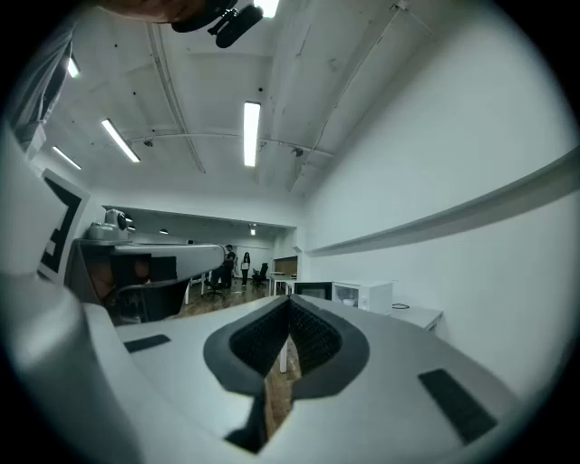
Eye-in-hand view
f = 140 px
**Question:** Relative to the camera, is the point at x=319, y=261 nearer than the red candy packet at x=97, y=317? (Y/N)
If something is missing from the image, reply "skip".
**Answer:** skip

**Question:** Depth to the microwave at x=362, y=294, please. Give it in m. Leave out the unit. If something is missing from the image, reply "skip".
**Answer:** 0.73

